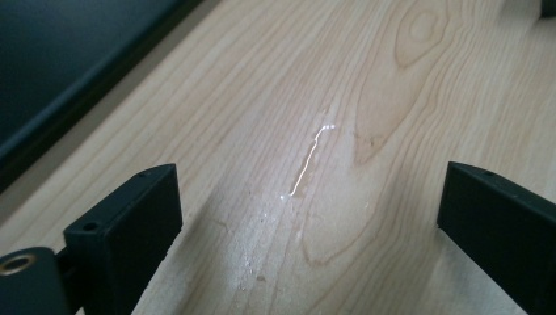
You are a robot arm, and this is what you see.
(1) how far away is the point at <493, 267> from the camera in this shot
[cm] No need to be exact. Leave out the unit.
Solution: 8
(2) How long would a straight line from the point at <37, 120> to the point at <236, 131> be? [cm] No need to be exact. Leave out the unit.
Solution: 11
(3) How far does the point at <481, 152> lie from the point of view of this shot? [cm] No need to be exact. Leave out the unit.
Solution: 15
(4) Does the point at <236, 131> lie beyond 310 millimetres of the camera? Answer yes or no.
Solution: No.
